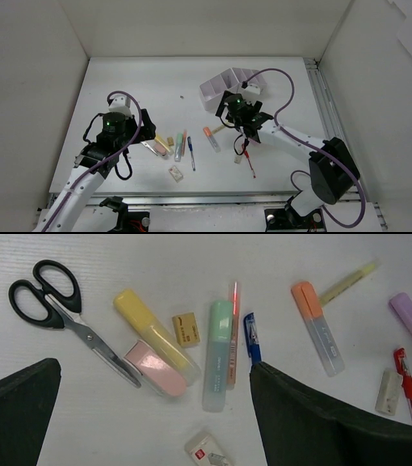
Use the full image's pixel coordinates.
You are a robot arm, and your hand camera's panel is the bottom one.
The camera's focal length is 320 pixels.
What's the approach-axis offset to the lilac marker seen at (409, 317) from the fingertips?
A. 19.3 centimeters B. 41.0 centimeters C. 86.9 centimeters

A.

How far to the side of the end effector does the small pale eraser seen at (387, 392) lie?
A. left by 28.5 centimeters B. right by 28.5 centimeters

B.

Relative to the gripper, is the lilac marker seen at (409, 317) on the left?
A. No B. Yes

A.

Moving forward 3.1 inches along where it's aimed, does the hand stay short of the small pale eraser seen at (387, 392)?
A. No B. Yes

B.

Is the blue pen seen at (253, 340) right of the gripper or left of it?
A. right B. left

A.

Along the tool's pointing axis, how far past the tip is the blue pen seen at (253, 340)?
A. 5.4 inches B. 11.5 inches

A.

